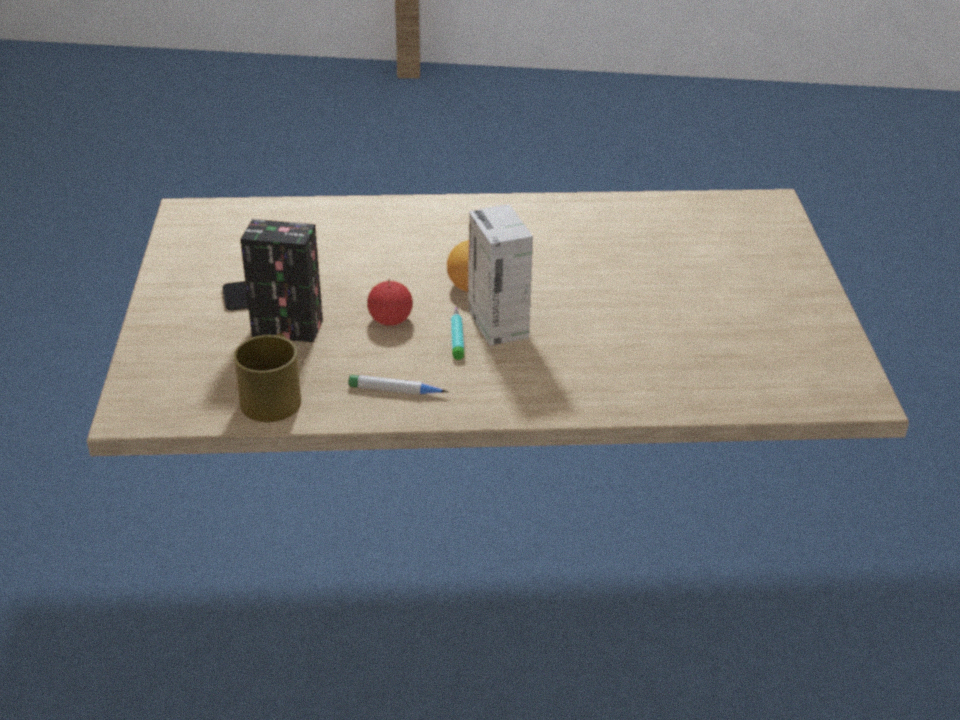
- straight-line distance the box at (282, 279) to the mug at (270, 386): 19 centimeters
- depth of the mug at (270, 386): 165 centimeters
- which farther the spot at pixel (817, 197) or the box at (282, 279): The spot at pixel (817, 197)
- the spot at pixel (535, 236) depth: 207 centimeters
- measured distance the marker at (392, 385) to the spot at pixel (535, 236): 46 centimeters
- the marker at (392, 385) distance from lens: 173 centimeters
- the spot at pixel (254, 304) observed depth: 180 centimeters
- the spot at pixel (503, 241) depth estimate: 173 centimeters
